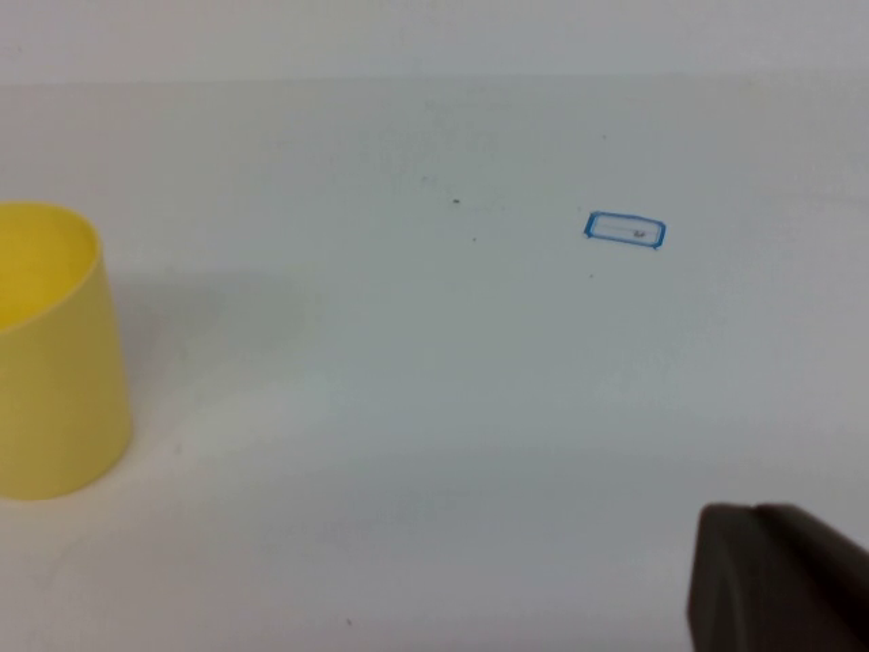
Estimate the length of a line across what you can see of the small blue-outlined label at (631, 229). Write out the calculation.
Physical span ~ 3.7 cm
Endpoints: (587, 222), (665, 236)
Span in pixels = sqrt((665 - 587)**2 + (236 - 222)**2) = 79 px
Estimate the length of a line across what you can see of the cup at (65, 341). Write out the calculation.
Physical span ~ 9.7 cm
Endpoints: (65, 208), (65, 493)
Span in pixels = 493 - 208 = 285 px
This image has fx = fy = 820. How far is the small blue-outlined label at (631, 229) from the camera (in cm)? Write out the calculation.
Depth = focal length * physical span / span in pixels = 820 * 3.7 / 79 = 38.4 cm
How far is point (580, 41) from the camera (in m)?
0.521
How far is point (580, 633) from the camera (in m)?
0.245
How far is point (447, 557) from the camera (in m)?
0.264
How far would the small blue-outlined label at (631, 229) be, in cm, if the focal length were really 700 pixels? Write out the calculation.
Depth = focal length * physical span / span in pixels = 700 * 3.7 / 79 = 32.8 cm
